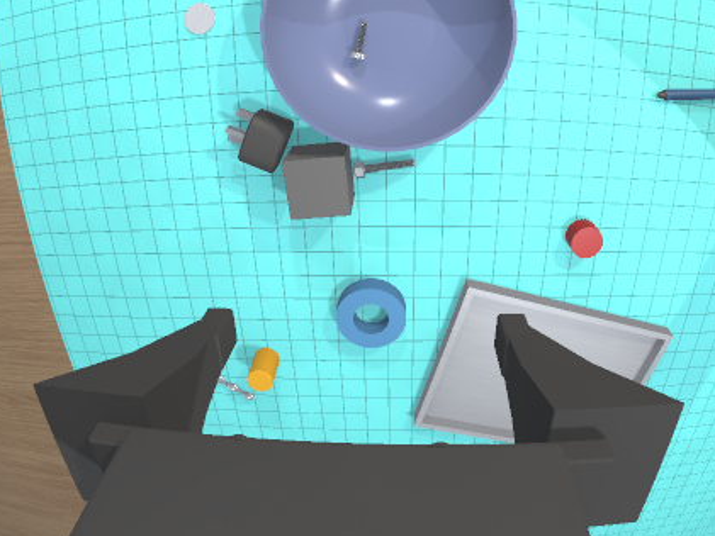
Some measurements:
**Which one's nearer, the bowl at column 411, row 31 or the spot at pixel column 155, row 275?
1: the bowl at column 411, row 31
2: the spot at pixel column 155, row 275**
1

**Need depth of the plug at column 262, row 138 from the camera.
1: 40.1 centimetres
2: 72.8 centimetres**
1

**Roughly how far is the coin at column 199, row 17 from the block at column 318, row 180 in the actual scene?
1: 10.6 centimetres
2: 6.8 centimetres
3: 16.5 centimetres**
3

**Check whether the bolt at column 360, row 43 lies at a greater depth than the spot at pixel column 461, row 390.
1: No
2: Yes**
1

